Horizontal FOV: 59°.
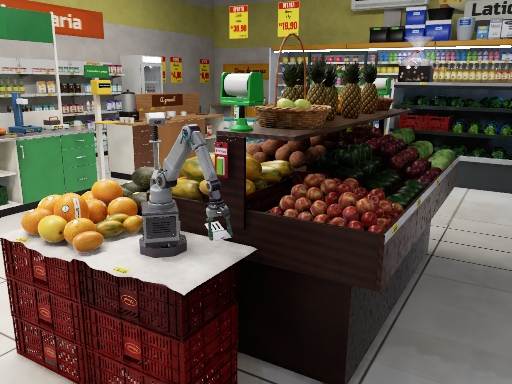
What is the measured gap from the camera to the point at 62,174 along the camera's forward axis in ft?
17.915

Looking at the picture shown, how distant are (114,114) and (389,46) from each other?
5.807 metres

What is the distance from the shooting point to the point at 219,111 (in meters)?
12.315

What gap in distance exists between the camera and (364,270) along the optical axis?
1.955m

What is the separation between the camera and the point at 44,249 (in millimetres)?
2165

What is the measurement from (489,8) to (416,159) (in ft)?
23.826

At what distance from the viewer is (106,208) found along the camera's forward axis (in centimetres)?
253.5

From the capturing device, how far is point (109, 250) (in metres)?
2.159

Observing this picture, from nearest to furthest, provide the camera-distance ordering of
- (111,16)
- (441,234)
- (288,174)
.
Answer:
(288,174)
(441,234)
(111,16)

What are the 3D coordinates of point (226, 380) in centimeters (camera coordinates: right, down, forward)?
(-14.3, 91.6, 218.8)

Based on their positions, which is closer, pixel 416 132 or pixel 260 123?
pixel 260 123

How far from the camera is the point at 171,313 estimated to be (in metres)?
1.832

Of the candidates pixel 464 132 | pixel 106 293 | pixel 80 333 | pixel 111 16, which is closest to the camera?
pixel 106 293

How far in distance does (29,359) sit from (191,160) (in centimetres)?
140.4

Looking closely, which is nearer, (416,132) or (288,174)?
(288,174)

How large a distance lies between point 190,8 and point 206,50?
115.4 cm

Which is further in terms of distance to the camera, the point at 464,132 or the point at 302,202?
the point at 464,132

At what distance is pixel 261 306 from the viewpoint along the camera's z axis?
2.408 m

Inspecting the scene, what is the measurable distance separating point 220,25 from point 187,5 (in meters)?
1.184

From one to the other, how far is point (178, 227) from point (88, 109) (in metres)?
7.242

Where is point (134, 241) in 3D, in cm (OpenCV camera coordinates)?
(-61.6, 25.1, 228.2)

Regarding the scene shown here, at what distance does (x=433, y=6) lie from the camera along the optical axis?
931.4 cm

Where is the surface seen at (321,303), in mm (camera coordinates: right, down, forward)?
(322, 548, 2215)
